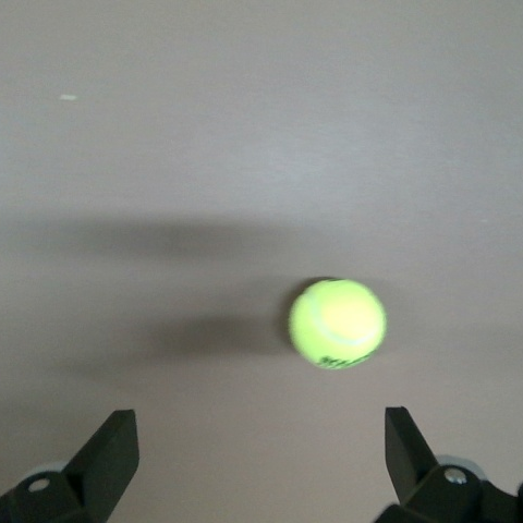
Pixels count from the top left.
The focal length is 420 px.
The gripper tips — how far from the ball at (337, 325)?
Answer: 14.1cm
